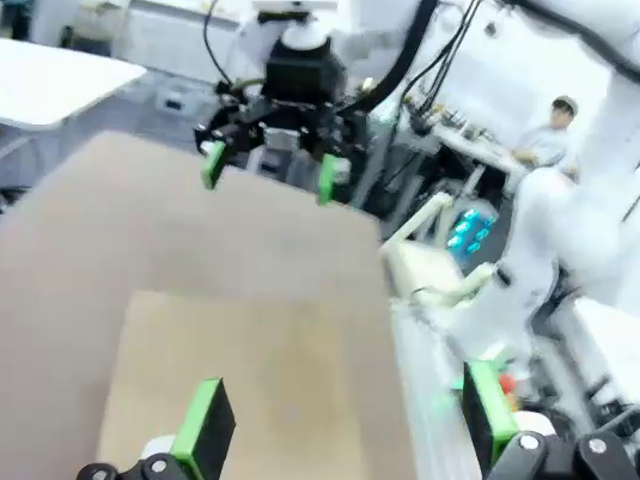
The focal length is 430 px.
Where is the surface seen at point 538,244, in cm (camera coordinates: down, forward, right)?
(0.6, 70.4, 38.8)

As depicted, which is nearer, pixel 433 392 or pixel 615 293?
pixel 433 392

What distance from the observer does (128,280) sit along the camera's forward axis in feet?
1.632

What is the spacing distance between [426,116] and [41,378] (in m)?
2.421

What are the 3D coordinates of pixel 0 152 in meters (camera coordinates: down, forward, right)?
(-0.447, 1.718, -1.590)

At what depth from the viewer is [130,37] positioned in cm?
340.3

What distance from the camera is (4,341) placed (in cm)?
35.4

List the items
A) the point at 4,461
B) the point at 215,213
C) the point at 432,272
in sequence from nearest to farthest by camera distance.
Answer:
the point at 4,461 < the point at 215,213 < the point at 432,272

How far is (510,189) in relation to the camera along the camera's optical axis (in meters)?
2.451

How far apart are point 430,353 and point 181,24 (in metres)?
3.574

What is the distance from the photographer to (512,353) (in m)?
0.776

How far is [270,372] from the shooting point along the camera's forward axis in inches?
14.48

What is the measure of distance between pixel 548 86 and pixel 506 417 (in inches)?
129.36

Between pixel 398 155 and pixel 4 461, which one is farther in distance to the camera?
pixel 398 155

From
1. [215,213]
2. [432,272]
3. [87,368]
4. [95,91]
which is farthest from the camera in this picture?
[432,272]

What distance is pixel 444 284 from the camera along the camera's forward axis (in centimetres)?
114.5

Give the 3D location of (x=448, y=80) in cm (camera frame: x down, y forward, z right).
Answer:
(-96.4, 241.7, 75.9)

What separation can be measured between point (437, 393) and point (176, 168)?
0.629m

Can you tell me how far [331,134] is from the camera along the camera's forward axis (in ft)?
1.196

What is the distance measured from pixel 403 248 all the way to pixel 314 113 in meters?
0.931

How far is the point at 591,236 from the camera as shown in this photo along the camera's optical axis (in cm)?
59.8

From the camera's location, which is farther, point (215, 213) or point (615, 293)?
point (615, 293)
